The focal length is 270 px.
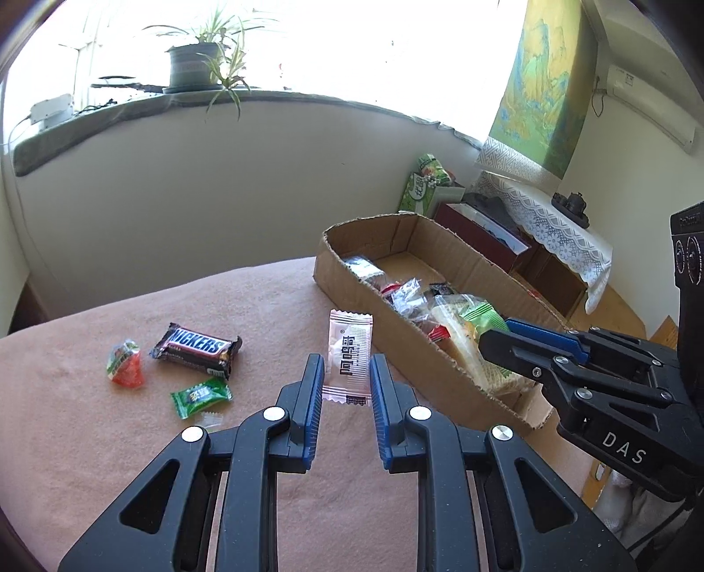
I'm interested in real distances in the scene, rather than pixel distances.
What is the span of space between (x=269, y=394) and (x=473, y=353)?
16.1cm

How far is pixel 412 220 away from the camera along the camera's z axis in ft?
1.13

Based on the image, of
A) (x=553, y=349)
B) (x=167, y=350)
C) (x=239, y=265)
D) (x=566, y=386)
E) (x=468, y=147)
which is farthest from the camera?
(x=468, y=147)

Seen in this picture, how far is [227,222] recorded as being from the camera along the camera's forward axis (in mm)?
609

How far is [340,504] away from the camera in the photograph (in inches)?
5.40

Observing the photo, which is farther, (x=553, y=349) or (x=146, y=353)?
(x=146, y=353)

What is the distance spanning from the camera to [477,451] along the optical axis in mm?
63

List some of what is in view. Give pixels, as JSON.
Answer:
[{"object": "cloth-covered table", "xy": [132, 440]}]

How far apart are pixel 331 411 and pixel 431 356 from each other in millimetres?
84

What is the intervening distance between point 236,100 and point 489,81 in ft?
3.33

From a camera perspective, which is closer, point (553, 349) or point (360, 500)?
point (553, 349)

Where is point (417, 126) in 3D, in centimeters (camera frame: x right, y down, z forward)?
(21.9, -51.3, 70.4)

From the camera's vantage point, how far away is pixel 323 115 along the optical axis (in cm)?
55.3

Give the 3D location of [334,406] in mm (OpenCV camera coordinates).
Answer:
(-9, 87, 194)

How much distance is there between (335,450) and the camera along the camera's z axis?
6.58 inches

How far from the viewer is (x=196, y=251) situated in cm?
60.2

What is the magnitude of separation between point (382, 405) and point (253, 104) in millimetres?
611

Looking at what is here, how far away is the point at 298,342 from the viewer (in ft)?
0.76
